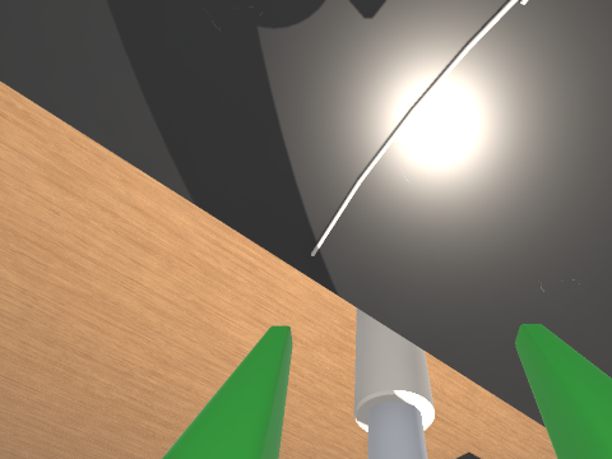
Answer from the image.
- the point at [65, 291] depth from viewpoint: 1.51 m.
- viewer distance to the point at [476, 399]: 1.57 m.
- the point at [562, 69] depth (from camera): 0.24 m.
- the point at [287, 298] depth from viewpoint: 1.40 m.
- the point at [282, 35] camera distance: 0.26 m.
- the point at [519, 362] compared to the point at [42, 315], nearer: The point at [519, 362].
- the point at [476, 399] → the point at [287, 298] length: 0.92 m.
